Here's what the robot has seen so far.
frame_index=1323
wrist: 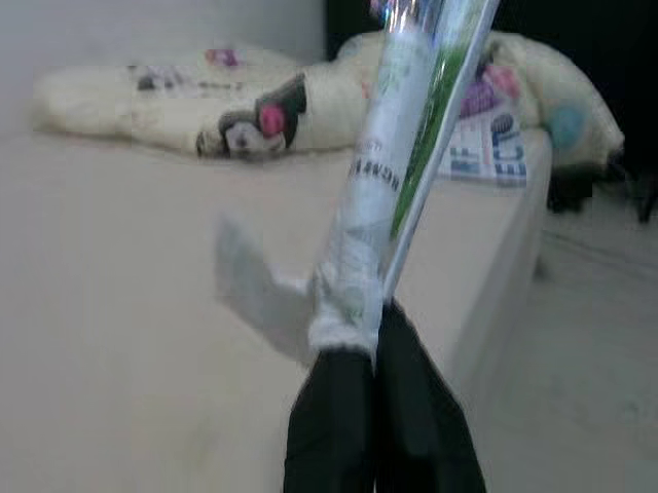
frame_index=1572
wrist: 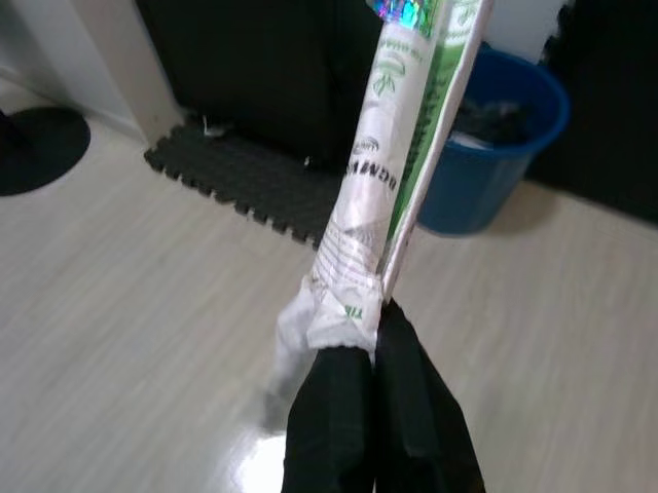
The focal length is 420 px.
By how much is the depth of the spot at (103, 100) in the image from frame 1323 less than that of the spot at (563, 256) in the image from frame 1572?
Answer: 19.1 centimeters
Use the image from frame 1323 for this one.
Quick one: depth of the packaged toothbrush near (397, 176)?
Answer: 11.0 centimeters
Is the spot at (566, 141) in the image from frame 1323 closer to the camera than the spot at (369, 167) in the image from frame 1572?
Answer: No
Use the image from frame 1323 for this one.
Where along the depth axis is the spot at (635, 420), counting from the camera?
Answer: 77.2 centimeters
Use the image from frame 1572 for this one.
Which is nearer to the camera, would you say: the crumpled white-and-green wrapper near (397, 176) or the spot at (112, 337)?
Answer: The crumpled white-and-green wrapper near (397, 176)
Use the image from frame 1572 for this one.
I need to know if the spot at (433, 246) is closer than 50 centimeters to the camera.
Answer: No
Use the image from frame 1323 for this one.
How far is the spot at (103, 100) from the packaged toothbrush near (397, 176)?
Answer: 82.2 centimeters
